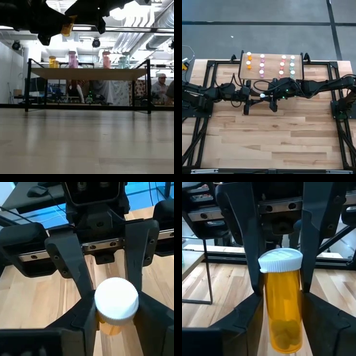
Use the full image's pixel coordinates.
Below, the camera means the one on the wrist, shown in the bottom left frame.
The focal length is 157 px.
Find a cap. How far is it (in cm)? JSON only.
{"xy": [116, 300], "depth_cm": 9.0}
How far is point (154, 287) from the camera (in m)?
0.384
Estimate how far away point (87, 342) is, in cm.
6.6
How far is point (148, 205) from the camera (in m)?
2.259
